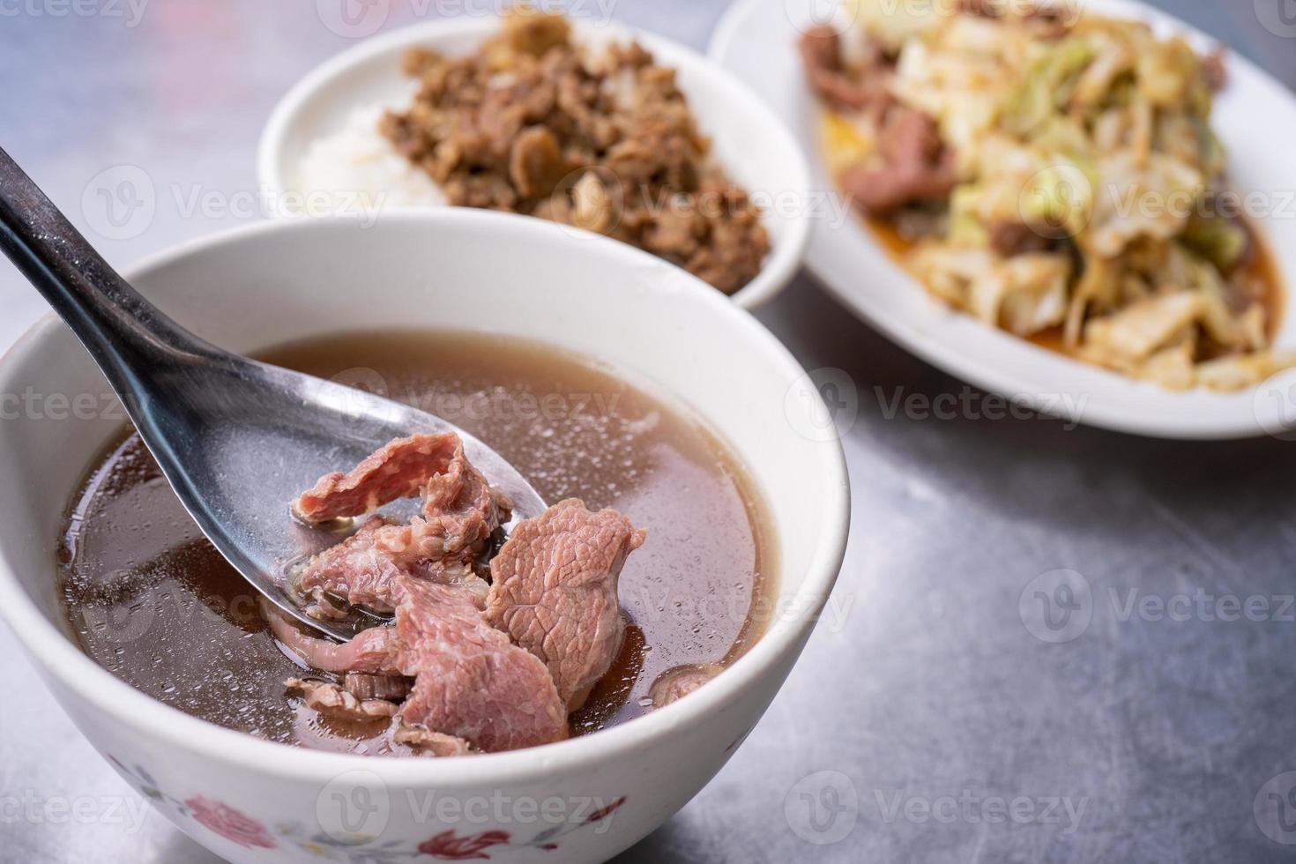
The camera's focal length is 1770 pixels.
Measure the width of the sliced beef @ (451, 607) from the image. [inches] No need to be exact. 2 in
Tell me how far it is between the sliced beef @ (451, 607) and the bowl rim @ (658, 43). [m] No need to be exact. 0.22 m
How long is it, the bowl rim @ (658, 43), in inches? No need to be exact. 5 in
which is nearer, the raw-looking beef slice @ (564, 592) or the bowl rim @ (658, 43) the raw-looking beef slice
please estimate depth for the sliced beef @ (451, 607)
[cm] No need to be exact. 26 cm
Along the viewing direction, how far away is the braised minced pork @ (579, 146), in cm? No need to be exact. 40 cm
